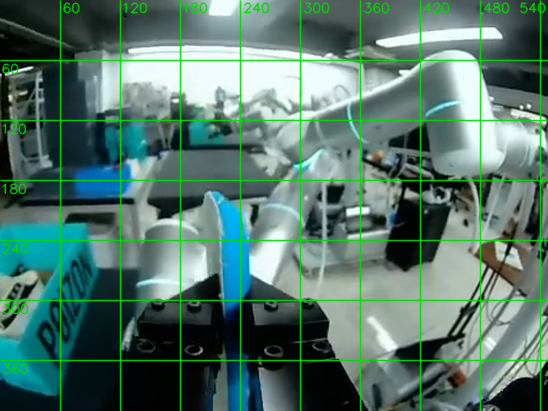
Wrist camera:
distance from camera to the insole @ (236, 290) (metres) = 0.1
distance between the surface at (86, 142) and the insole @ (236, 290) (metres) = 1.8
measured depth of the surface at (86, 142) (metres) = 1.4
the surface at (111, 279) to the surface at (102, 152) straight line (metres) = 1.5
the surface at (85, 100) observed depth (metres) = 1.3
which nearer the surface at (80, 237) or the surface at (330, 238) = surface at (80, 237)
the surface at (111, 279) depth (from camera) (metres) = 0.6
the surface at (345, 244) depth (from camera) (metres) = 2.0
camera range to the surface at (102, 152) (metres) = 1.6
